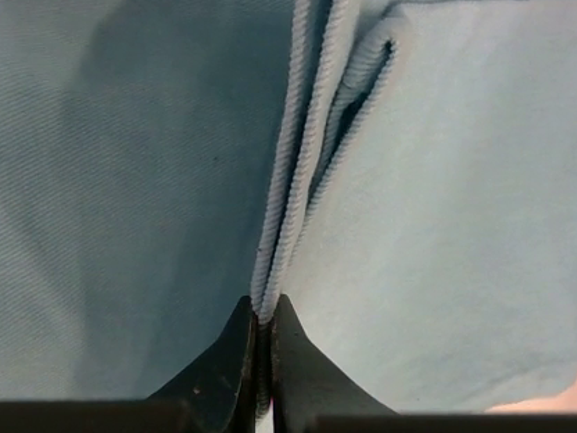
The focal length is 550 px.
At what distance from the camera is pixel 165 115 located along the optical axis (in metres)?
0.188

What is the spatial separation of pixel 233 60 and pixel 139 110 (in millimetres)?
40

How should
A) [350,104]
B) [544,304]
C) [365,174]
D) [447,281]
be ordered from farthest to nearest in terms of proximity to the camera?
[544,304] → [447,281] → [365,174] → [350,104]

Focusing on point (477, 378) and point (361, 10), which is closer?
point (361, 10)

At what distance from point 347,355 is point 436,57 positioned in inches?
5.83

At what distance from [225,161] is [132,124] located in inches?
1.51

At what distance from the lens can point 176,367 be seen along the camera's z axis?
0.697 feet

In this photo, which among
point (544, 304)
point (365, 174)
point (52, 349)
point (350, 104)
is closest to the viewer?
point (52, 349)

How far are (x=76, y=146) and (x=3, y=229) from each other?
0.035 metres

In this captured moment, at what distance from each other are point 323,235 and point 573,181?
189mm

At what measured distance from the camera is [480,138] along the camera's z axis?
28.8cm

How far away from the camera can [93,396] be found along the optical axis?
0.646 feet

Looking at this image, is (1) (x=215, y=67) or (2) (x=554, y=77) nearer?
(1) (x=215, y=67)

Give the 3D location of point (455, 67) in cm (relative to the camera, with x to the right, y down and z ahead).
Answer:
(7.9, -7.0, 26.3)

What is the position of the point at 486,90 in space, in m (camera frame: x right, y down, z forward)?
(0.100, -0.063, 0.281)

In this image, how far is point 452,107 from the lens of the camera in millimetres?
270

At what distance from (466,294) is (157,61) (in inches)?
8.52

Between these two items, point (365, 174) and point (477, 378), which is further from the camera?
point (477, 378)

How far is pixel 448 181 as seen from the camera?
0.927 ft

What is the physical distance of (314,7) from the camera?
13.3 centimetres

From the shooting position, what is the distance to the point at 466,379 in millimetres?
326

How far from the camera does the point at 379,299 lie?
275 mm

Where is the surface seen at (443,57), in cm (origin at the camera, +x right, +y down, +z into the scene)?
(7.1, -7.3, 25.6)
